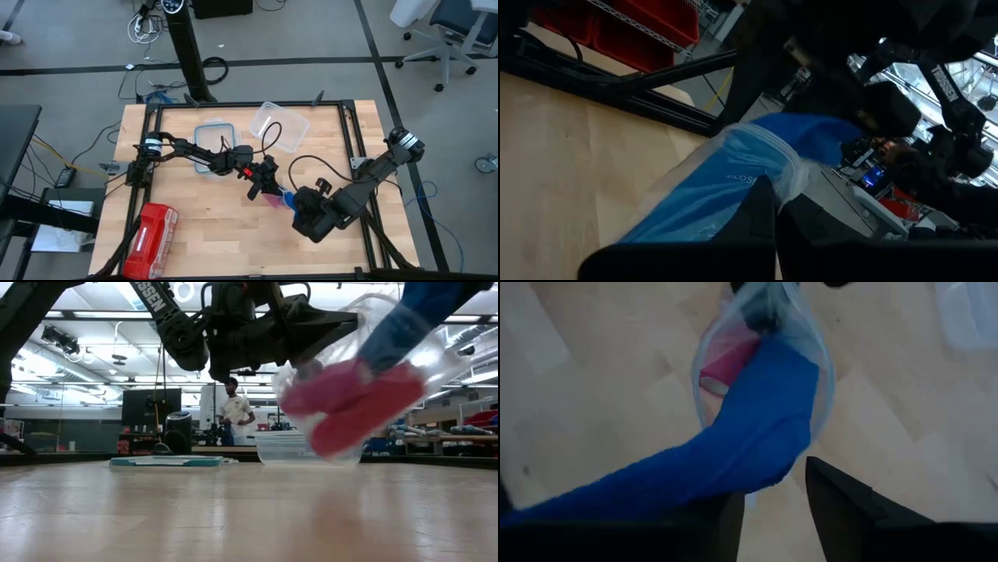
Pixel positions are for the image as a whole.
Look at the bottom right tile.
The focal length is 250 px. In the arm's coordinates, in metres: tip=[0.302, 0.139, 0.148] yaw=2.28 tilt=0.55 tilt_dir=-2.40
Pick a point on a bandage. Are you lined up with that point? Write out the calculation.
Bandage: at (749, 445)
Spot straight below the gripper: (776, 466)
Error right in the image ~ -0.011 m
Error up in the image ~ 0.007 m
Image right, in the arm's axes = (cos(yaw), sin(yaw)) = (cos(2.28), sin(2.28)) = (-0.651, 0.759)
Image up, in the arm's axes = (-sin(yaw), cos(yaw)) = (-0.759, -0.651)
Move = error right * image right + error up * image up = -0.011 * (-0.651, 0.759) + 0.007 * (-0.759, -0.651) = (0.002, -0.013) m
Target = tip + move = (0.302, 0.139) + (0.002, -0.013) = (0.304, 0.126) m
Length of the move = sqrt(0.002**2 + (-0.013)**2) = 0.013 m
Lined up (within 0.02 m)? 0.013 < 0.02, so yes
